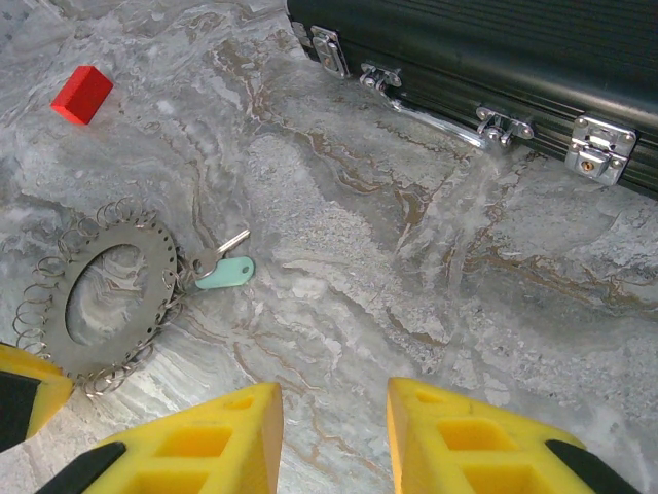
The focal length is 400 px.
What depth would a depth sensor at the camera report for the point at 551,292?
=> About 21.1 cm.
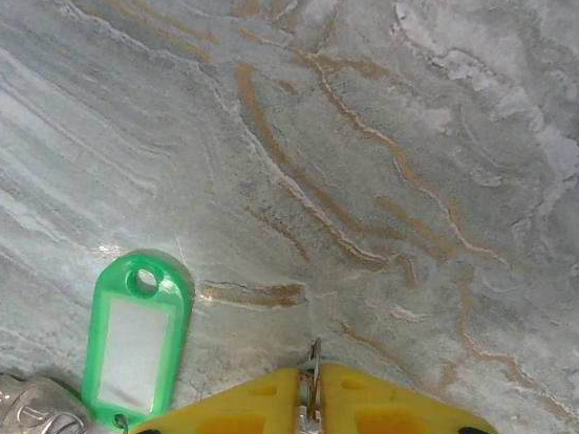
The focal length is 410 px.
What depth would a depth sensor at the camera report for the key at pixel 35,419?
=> About 10.4 cm.
